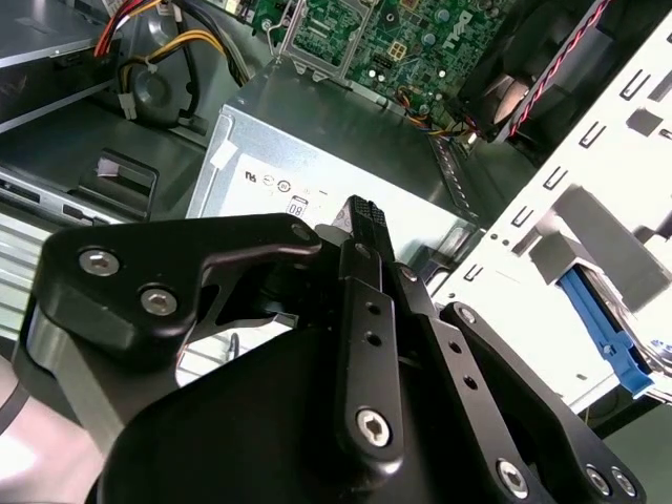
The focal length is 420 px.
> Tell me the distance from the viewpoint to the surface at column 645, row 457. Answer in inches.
About 64.6 in
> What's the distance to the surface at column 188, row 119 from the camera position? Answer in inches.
About 13.4 in
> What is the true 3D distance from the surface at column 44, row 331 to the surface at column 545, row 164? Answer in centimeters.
About 18.4 cm
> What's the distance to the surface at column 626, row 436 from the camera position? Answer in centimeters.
About 173.4 cm
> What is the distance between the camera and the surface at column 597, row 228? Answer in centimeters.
About 32.4 cm
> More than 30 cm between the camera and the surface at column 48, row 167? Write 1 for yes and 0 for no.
0
